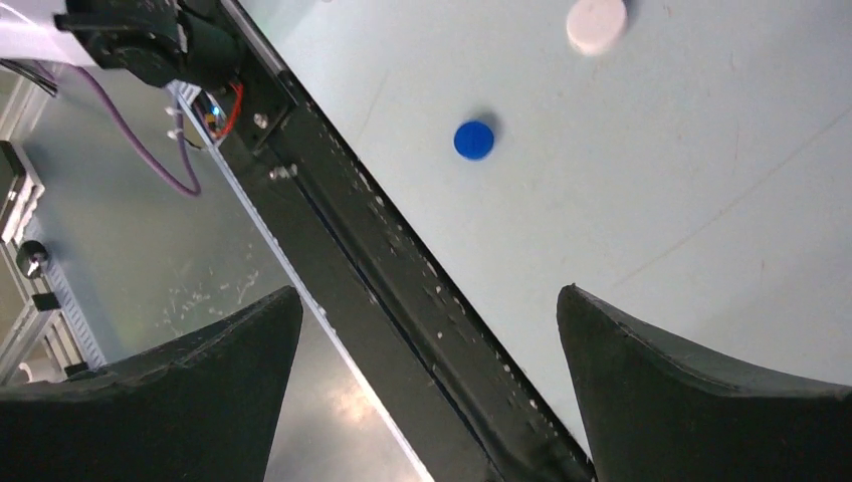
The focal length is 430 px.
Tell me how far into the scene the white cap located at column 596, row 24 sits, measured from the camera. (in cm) about 29.6 cm
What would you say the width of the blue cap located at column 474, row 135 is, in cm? about 3.1 cm
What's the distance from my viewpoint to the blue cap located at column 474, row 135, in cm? about 34.1 cm
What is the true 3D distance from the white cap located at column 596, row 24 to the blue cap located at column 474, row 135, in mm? about 113 mm
